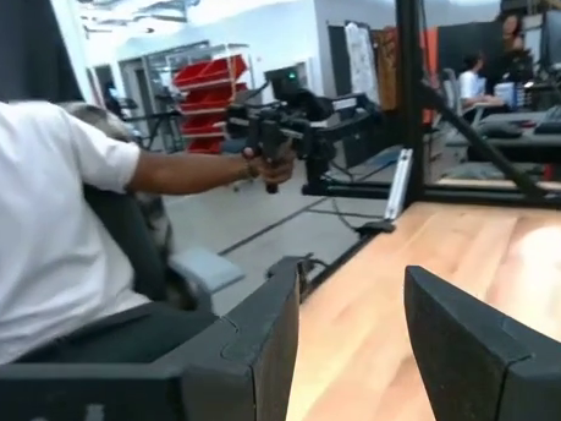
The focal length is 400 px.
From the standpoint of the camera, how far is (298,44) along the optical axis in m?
4.723

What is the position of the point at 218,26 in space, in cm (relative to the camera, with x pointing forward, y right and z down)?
(473.2, -71.9, -216.0)

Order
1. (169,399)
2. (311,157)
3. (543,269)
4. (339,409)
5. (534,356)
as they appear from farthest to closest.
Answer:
(311,157) > (543,269) > (339,409) > (534,356) > (169,399)

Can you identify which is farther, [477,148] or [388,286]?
[477,148]

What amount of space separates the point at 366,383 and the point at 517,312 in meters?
0.192

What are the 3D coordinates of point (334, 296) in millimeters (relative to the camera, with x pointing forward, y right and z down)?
(486, 68, 107)

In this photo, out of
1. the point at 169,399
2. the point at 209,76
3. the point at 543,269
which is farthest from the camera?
the point at 209,76

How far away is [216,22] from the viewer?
15.510ft

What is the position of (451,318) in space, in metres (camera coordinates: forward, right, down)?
(0.073, 0.033, 0.021)

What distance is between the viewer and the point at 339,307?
1.506 ft

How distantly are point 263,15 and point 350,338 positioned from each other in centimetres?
492.8

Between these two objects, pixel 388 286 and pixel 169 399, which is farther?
pixel 388 286

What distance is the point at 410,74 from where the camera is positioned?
28.83 inches

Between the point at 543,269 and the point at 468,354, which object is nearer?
the point at 468,354

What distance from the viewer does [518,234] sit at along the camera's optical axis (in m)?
0.574

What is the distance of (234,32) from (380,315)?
4.885 m

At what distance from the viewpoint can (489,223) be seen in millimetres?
632

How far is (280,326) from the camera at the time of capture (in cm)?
7.4

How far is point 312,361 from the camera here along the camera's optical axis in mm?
370

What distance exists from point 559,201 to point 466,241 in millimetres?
220

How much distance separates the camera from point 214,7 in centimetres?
470.1

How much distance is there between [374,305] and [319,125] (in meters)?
0.578

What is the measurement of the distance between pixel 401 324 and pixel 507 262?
0.203 meters
